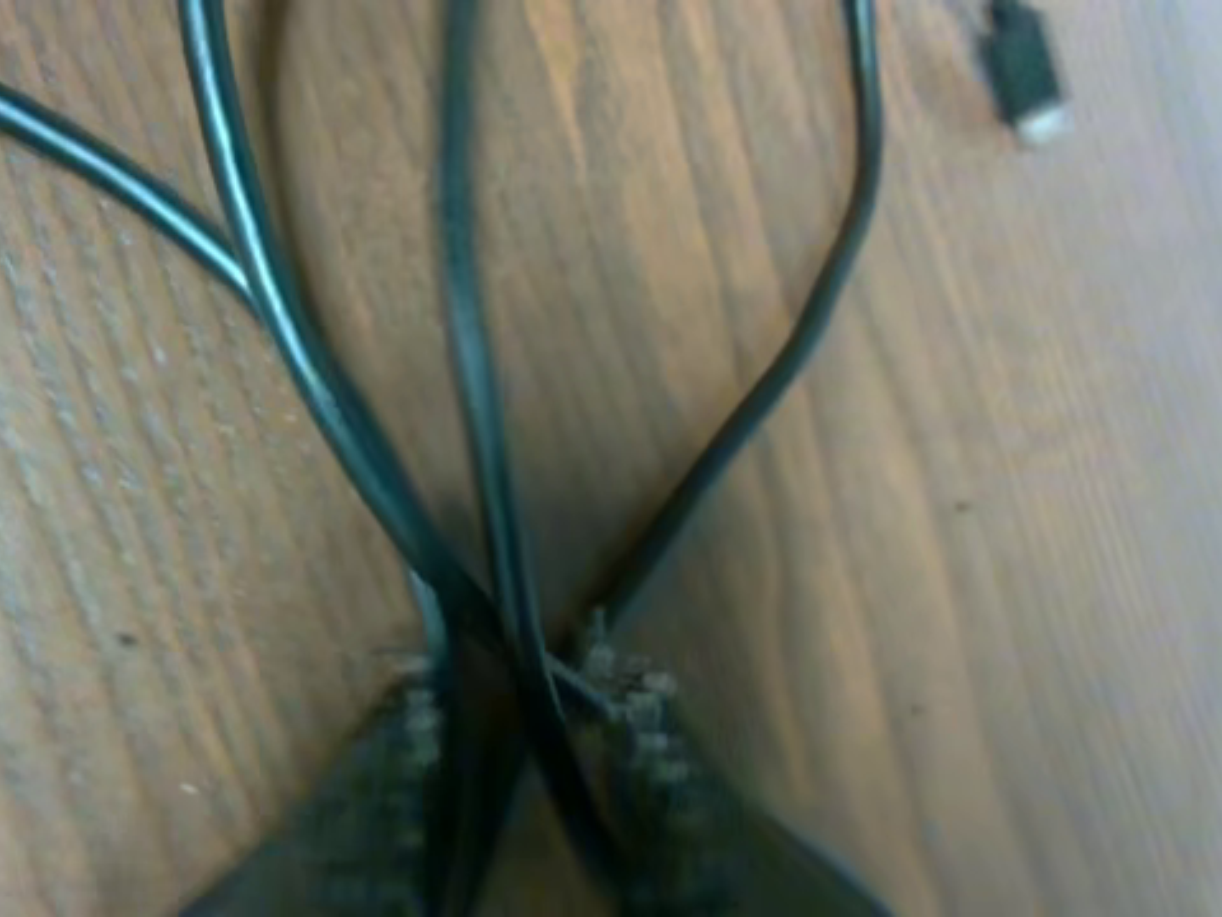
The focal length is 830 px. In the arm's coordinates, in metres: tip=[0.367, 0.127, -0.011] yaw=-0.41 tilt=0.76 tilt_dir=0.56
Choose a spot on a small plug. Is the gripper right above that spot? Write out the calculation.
Small plug: at (1017, 49)
Spot straight below the gripper: (485, 754)
Gap right in the picture ≈ 0.135 m
Gap up in the picture ≈ 0.141 m
Picture right, in the arm's axes = (cos(yaw), sin(yaw)) = (cos(-0.41), sin(-0.41)) = (0.917, -0.399)
Picture up, in the arm's axes = (-sin(yaw), cos(yaw)) = (0.399, 0.917)
Move = gap right × picture right + gap up × picture up = 0.135 × (0.917, -0.399) + 0.141 × (0.399, 0.917) = (0.180, 0.075) m
Target = tip + move = (0.367, 0.127) + (0.180, 0.075) = (0.547, 0.202) m
Length of the move = √(0.180² + 0.075²) = 0.195 m
Lined up (within 0.02 m)? 0.195 ≥ 0.02, so no
